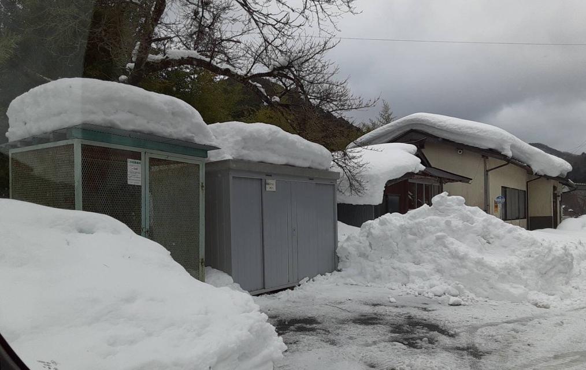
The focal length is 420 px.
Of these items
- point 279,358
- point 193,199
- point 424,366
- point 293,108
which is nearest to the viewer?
point 279,358

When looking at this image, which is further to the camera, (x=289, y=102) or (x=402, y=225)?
(x=289, y=102)

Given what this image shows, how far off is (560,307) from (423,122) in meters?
12.0

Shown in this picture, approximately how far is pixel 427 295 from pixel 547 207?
60.7 ft

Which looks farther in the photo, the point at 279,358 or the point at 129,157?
the point at 129,157

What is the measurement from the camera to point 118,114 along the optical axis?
14.5 ft

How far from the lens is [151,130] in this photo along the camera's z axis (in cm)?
481

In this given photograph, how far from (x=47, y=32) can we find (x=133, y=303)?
6.90ft

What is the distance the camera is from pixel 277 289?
6.93m

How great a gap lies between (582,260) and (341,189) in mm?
6289

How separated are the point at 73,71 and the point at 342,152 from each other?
9.08 metres

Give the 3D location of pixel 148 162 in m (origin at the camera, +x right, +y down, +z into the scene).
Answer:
(-1.68, -0.27, 4.91)

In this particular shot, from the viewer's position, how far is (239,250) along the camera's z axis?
6160 millimetres

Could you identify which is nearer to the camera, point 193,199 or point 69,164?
point 69,164

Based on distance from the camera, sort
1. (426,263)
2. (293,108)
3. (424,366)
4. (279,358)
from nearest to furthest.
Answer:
(279,358) < (424,366) < (426,263) < (293,108)

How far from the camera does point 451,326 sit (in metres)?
4.98

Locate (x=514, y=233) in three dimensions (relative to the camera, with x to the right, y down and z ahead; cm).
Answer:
(410, 89, 782)

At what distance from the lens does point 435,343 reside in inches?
171

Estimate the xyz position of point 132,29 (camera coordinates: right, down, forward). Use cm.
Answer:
(-253, -245, 665)

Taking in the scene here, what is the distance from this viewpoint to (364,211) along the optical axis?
12.6 m

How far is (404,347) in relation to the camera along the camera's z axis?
4219 mm

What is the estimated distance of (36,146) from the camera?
11.6 ft

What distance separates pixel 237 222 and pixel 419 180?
10108mm
